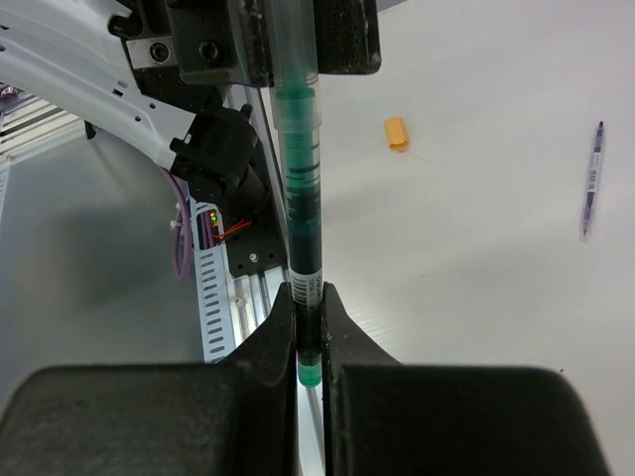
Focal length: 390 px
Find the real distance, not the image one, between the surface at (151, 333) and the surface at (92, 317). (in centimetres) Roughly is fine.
10
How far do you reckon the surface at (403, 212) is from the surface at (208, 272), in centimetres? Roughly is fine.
25
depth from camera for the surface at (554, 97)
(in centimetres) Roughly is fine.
45
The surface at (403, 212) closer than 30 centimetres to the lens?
No.
